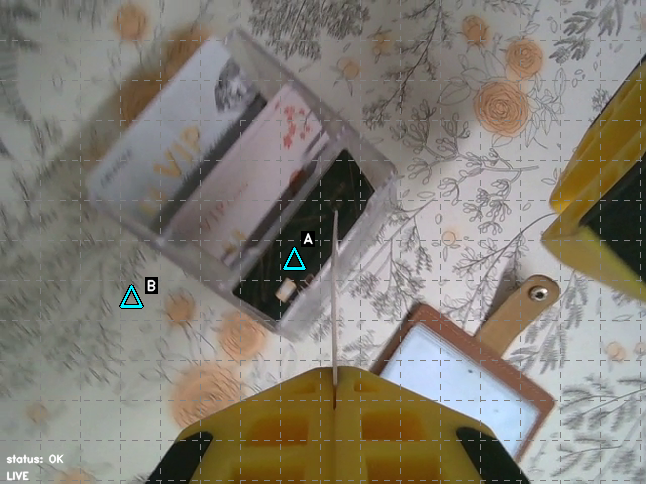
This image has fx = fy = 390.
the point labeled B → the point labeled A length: 10 centimetres.
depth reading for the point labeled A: 20 centimetres.
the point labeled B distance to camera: 22 centimetres.
